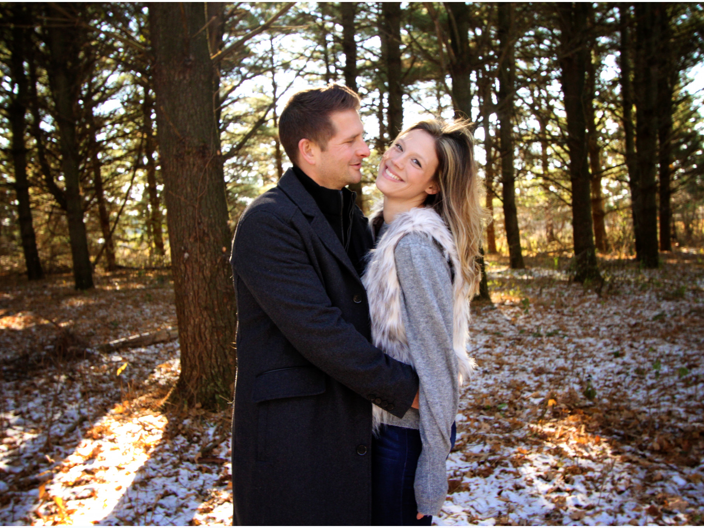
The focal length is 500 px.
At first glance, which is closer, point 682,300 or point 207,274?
point 207,274

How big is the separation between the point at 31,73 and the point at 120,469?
12.9 metres

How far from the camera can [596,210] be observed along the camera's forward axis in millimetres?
16567

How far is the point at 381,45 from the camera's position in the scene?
46.3 feet

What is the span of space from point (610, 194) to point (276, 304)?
23.2 meters

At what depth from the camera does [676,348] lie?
6032 millimetres

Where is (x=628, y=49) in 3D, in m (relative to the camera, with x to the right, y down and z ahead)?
(6.54, -5.08, 11.81)

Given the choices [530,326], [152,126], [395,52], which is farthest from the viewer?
[152,126]

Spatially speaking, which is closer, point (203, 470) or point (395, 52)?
point (203, 470)

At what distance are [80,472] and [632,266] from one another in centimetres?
1284

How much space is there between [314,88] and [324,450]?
130cm

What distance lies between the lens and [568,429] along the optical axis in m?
4.19

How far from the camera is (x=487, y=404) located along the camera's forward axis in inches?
191

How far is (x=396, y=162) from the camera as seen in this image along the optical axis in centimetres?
204

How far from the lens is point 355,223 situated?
2194 millimetres

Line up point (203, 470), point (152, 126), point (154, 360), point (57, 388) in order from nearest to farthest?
point (203, 470)
point (57, 388)
point (154, 360)
point (152, 126)

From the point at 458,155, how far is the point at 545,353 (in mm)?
4928

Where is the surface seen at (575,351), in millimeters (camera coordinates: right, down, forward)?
(2792, 1087, 6232)

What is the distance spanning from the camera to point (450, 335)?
1.74 m

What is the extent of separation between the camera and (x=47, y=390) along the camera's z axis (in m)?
5.29

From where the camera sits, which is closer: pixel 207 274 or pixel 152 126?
pixel 207 274

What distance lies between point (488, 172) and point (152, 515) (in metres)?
8.25

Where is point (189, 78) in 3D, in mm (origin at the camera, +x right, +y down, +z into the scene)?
(-1343, -1534, 4193)
